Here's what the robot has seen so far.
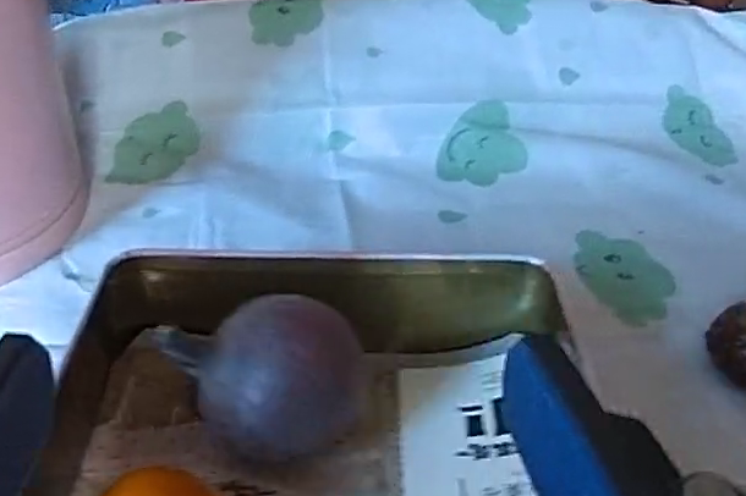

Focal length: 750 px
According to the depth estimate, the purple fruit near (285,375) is 18.8 centimeters from the camera.
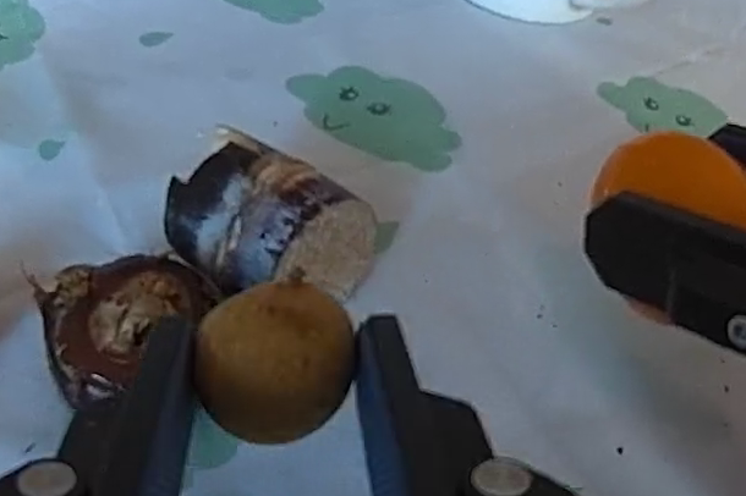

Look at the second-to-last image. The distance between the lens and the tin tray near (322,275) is 24.3 centimeters.
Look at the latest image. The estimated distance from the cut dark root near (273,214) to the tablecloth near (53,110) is 11.4 centimeters.
